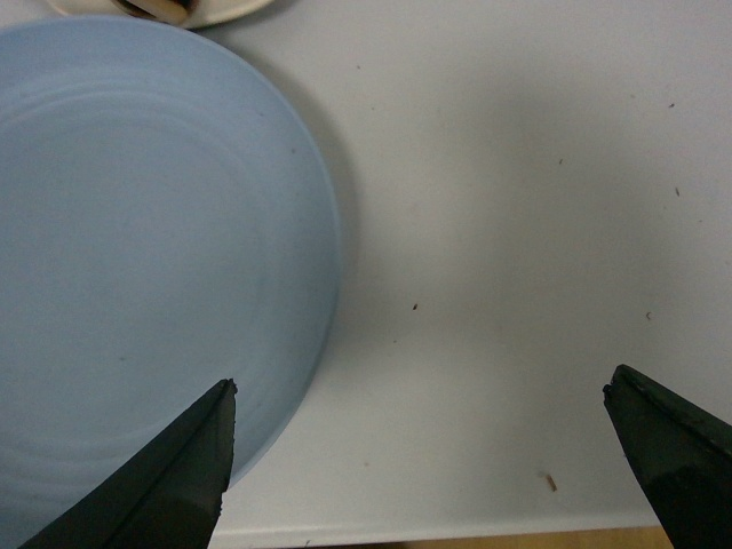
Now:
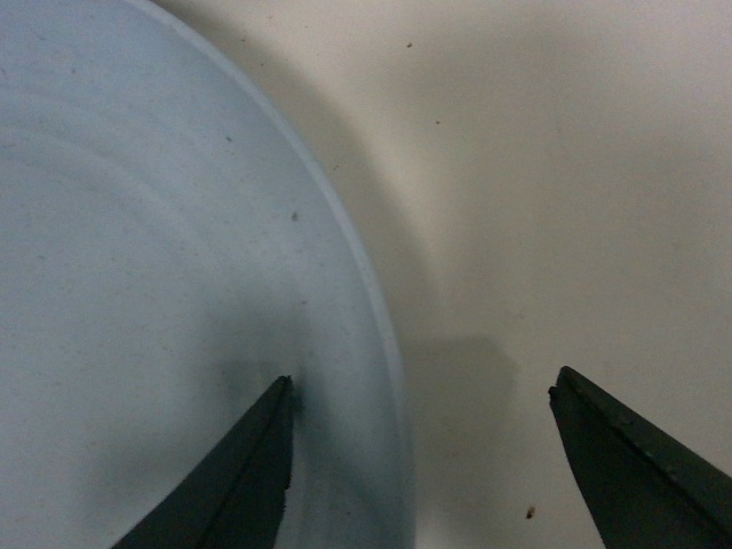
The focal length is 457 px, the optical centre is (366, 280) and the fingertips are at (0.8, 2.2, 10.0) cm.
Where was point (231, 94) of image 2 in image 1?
[264, 92]
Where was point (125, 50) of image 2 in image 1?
[211, 71]
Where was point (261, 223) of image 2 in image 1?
[276, 156]
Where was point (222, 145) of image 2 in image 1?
[257, 118]
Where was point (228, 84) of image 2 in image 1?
[262, 87]
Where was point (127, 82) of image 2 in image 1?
[209, 87]
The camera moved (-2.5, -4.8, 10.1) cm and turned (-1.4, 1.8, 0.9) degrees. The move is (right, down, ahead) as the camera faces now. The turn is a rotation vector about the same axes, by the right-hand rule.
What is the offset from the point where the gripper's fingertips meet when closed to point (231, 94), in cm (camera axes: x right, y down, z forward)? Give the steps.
Same point in image 1: (264, 92)
Lens distortion: small, but the shift is too small to rely on once the turn is undone
Depth by eye ≈ 9.7 cm
Right of the camera = (x − centre x) × depth / focal length = (231 − 366) × 9.7 / 457 = -2.9 cm
Down from the camera = (y − centre y) × depth / focal length = (94 − 280) × 9.7 / 457 = -3.9 cm
From the fingertips = (right, down, depth) − fingertips = (-2.9, -3.9, 9.7) − (0.8, 2.2, 10.0) = (-3.7, -6.1, -0.3) cm
Between the fingers? no
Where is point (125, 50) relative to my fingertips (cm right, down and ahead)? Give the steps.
Same point in image 1: (211, 71)
Lens distortion: small
Without the rotation = (211, 71) rotated by (1.4, -1.8, -0.9) degrees = (189, 57)
Shift in x = 189 − 125 = 64 px
Pixels from centre = 189 − 366 = -177 px
Depth = (focal length × move right − pixels from centre × move ahead) / shift = (457 × (-2.5) − (-177) × 10.1) / 64 = (-1142.5 − (-1787.7)) / 64 = 645.2 / 64 = 10.1 cm
Right of the camera = (x − centre x) × depth / focal length = (125 − 366) × 10.1 / 457 = -5.3 cm
Down from the camera = (y − centre y) × depth / focal length = (50 − 280) × 10.1 / 457 = -5.1 cm
From the fingertips = (right, down, depth) − fingertips = (-5.3, -5.1, 10.1) − (0.8, 2.2, 10.0) = (-6.1, -7.3, 0.1) cm
Between the fingers? no
